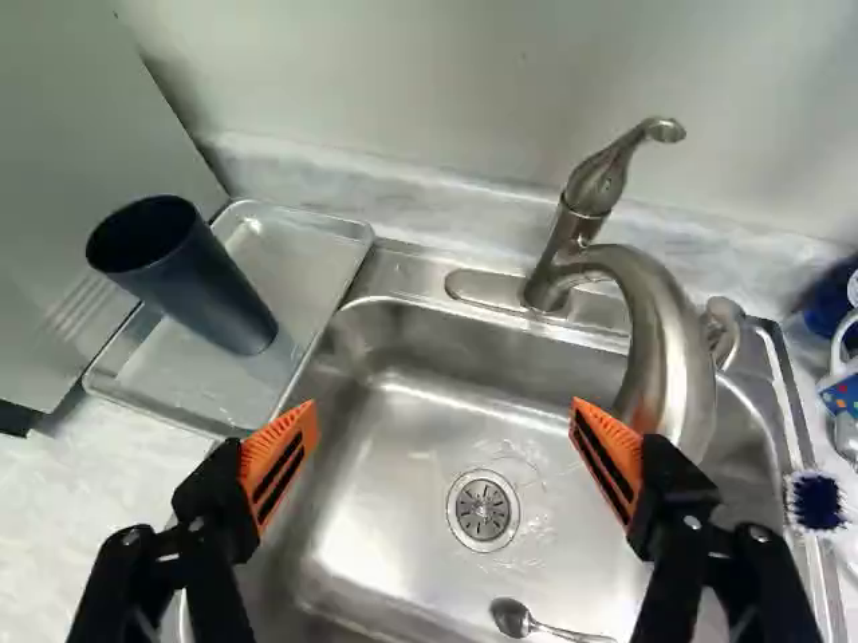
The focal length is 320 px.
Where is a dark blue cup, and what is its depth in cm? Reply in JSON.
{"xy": [189, 279], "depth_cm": 26.5}
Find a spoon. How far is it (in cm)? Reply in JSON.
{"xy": [516, 619], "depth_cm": 42.7}
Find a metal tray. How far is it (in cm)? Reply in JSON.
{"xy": [306, 255], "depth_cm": 46.3}
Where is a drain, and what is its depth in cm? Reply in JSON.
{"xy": [483, 511], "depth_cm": 49.8}
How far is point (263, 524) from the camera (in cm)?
13.0
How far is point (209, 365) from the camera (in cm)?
38.5
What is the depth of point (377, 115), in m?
0.386
